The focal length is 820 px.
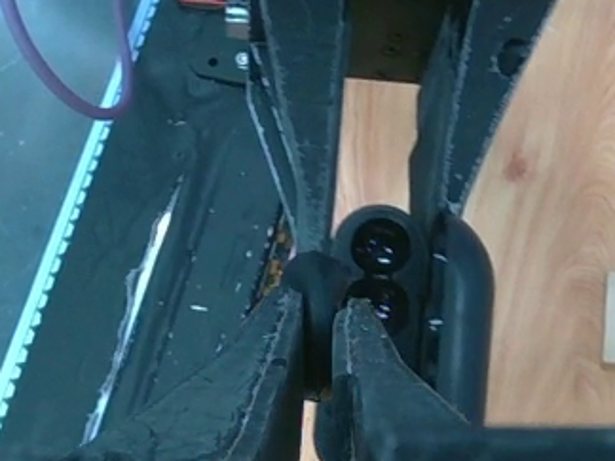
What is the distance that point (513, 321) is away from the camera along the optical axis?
17.54 inches

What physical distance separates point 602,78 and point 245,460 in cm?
45.5

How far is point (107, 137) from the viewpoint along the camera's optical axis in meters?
0.508

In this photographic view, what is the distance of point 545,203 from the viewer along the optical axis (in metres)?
0.461

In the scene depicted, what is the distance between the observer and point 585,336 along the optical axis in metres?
0.438

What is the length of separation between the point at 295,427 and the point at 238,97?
0.405 metres

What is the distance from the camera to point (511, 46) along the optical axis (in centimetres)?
18.3

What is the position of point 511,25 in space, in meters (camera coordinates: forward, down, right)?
(0.177, -0.045, 0.045)

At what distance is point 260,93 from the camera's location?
0.242m

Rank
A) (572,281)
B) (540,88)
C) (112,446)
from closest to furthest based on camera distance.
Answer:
(112,446) → (572,281) → (540,88)

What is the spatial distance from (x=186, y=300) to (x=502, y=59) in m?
0.320

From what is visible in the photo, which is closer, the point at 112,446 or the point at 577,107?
the point at 112,446

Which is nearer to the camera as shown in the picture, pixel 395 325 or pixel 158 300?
pixel 395 325

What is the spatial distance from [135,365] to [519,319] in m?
0.216

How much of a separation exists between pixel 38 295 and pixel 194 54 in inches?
6.84

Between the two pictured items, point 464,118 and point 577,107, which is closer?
point 464,118

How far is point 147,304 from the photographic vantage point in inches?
18.71

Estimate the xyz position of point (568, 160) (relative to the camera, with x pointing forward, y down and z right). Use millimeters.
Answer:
(467, -41, 153)

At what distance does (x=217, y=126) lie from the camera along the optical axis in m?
0.500

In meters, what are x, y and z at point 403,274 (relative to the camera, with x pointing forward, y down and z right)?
(0.195, 0.010, 0.023)

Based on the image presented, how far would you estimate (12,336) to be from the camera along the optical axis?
1.577ft

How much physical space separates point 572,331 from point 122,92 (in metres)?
0.305

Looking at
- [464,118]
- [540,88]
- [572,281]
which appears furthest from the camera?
[540,88]
